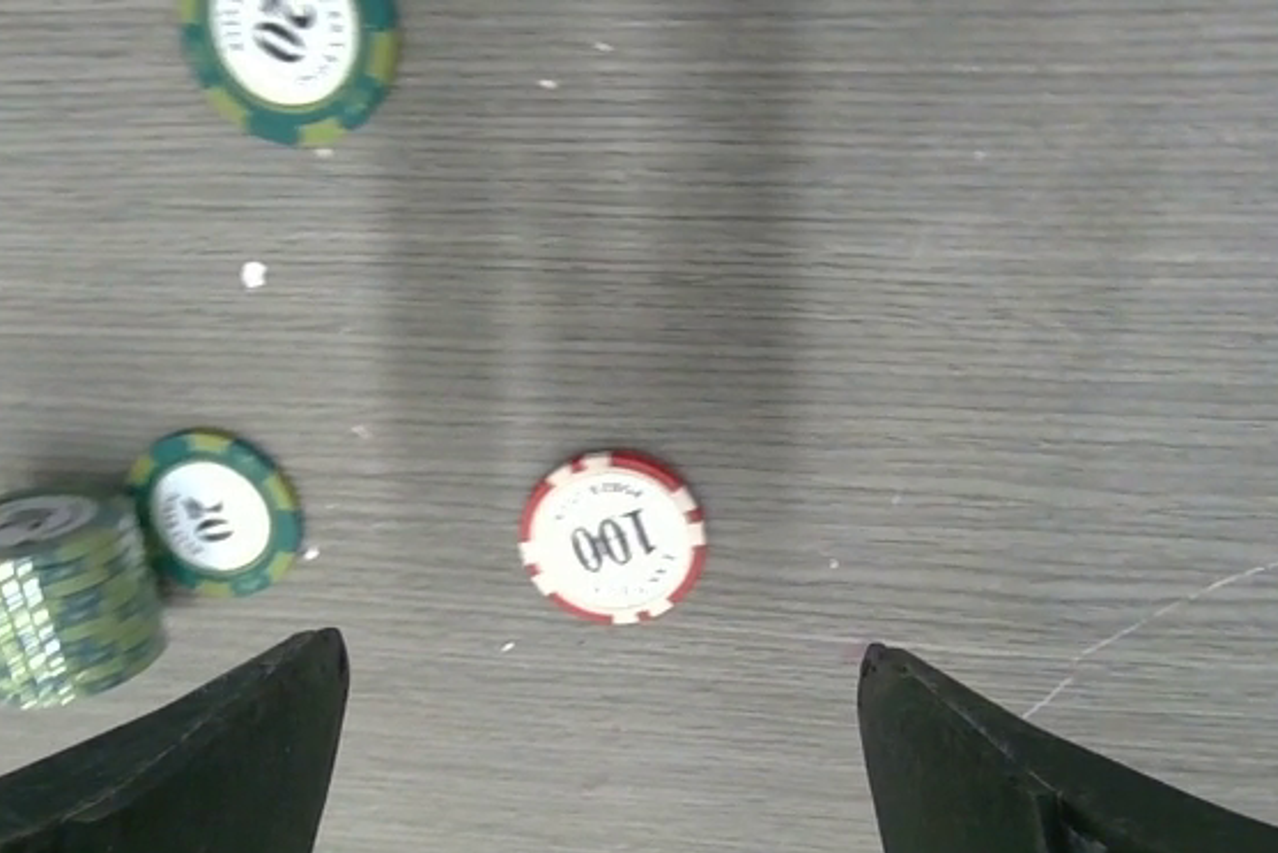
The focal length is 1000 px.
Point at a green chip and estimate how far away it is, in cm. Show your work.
Pixel: (295, 58)
Edges: (196, 73), (394, 73)
Size in the image = 394 - 196 = 198 px
True size ≈ 3.8 cm
Depth = focal length * true size / size in the image = 1000 * 3.8 / 198 = 19.2 cm
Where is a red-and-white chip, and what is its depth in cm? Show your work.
Pixel: (612, 516)
Edges: (537, 587), (689, 491)
Size in the image = sqrt((689 - 537)^2 + (587 - 491)^2) = 180 px
True size ≈ 4.0 cm
Depth = focal length * true size / size in the image = 1000 * 4.0 / 180 = 22.2 cm
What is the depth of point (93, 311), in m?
0.207
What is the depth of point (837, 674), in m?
0.227
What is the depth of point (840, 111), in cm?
17.7
